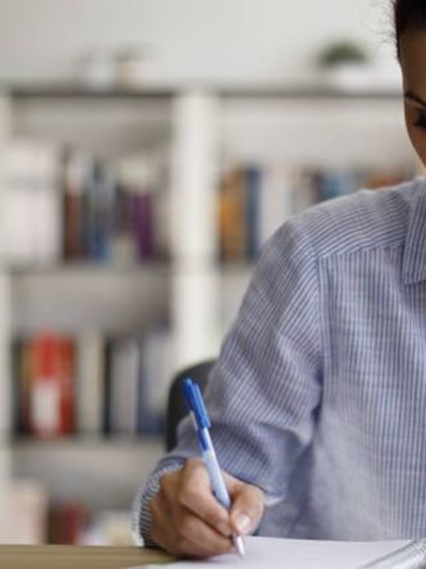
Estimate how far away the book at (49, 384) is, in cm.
485.8
